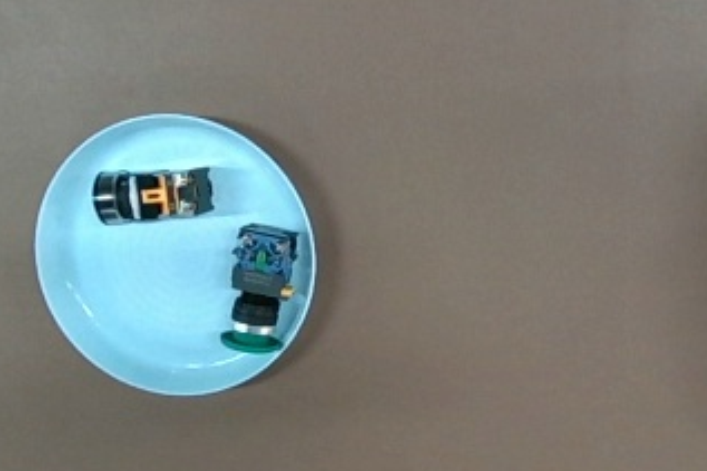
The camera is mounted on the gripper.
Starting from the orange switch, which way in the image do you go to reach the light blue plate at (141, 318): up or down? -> down
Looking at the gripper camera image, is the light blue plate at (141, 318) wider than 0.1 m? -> yes
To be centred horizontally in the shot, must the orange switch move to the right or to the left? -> right
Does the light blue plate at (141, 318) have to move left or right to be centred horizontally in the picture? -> right
